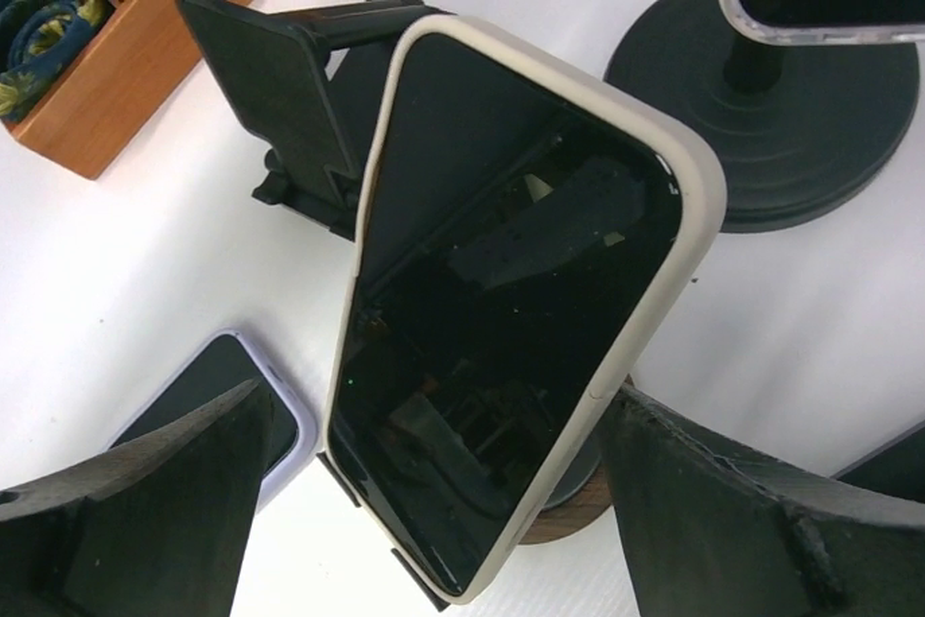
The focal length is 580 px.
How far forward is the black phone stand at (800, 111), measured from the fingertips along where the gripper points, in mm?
114
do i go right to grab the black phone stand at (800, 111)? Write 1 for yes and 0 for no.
1
